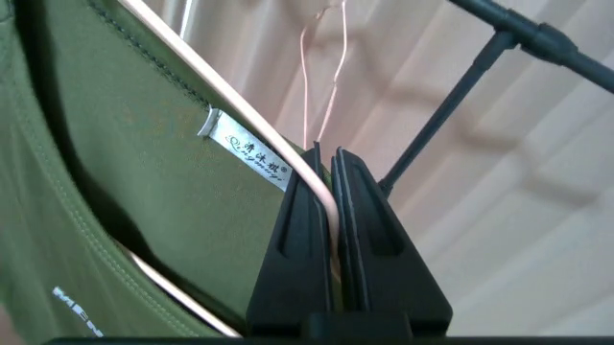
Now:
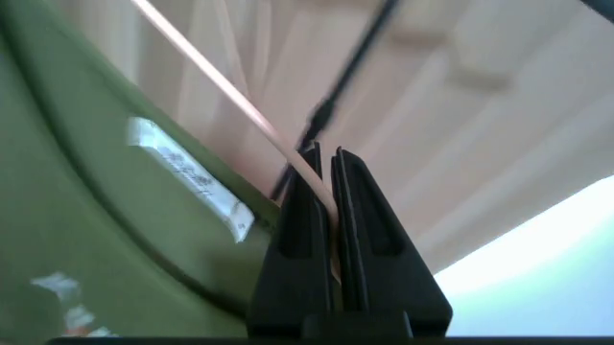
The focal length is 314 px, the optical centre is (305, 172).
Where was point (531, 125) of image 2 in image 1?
out of view
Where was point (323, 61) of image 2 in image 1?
[390, 150]
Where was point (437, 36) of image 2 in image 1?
[510, 142]
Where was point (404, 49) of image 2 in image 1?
[473, 150]
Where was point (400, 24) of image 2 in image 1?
[472, 127]
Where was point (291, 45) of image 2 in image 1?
[361, 132]
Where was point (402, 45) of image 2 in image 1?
[471, 146]
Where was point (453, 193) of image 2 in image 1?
[524, 316]
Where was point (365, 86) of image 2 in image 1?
[429, 180]
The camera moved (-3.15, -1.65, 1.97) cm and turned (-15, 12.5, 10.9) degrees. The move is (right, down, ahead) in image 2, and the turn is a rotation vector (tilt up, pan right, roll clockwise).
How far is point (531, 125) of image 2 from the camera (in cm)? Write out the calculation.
In image 1: out of view, so can't triangulate
Estimated depth ≈ 69.4 cm
